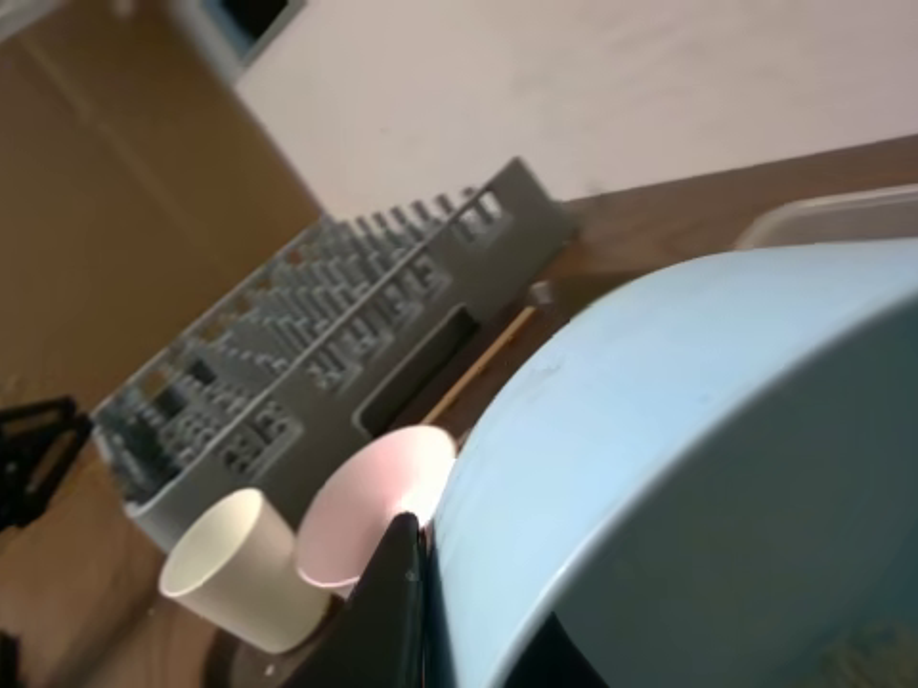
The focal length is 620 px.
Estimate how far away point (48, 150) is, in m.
0.955
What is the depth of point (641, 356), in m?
0.078
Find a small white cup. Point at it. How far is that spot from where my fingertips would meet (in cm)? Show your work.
Where the fingertips would meet: at (440, 568), depth ~ 9.5 cm
Small white cup: at (228, 576), depth ~ 34.7 cm
Ahead = object depth - fingertip depth = 34.7 - 9.5 = 25.2 cm
Right of the fingertips ~ -11.9 cm
Down from the fingertips ~ 9.8 cm
Straight-line distance = sqrt(ahead**2 + right**2 + down**2) = sqrt(25.2**2 + (-11.9)**2 + 9.8**2) = 29.5 cm
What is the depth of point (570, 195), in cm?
71.2
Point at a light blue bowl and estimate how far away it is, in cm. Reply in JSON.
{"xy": [670, 423], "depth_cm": 6.2}
